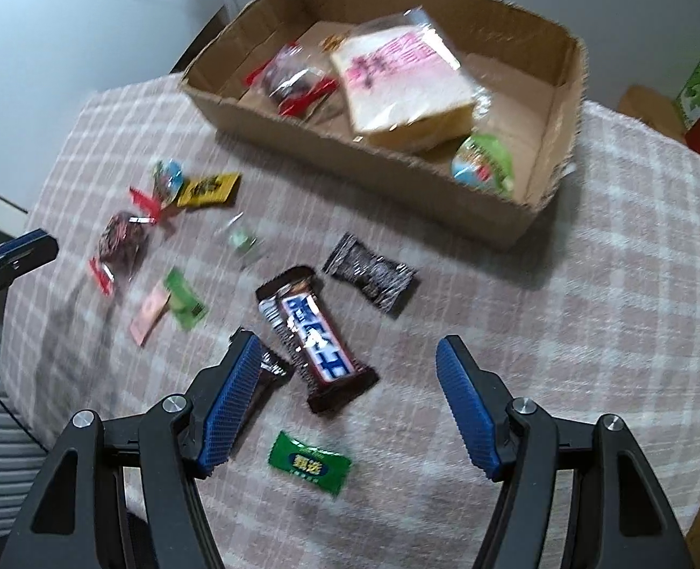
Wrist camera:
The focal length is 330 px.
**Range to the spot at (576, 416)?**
15.1 cm

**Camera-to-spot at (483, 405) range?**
7.9 cm

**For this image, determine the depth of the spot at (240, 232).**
20.7 cm

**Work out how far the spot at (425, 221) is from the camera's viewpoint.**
19.6 cm

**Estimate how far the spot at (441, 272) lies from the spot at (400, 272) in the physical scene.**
2.5 cm

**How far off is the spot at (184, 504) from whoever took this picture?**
4.7 cm

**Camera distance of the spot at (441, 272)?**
18.7 cm

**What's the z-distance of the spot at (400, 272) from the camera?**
18.4 cm

